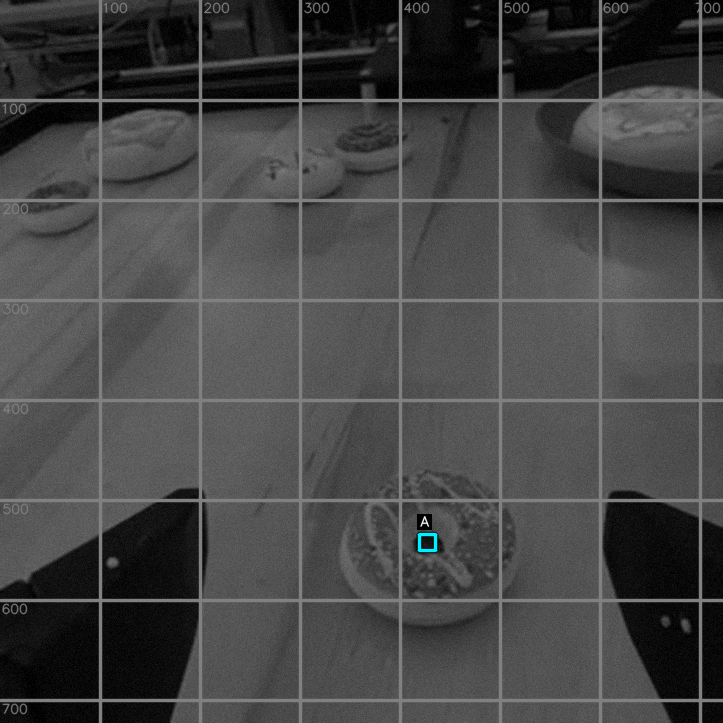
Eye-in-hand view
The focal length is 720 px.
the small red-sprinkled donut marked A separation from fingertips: 97 mm.
